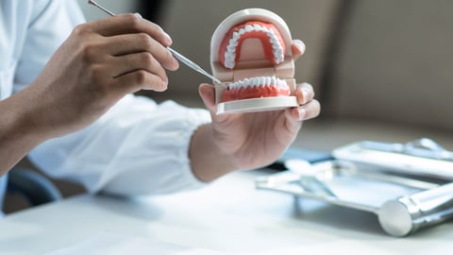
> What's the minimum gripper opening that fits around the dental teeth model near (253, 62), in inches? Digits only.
3.3
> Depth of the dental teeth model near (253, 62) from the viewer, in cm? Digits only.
106.9
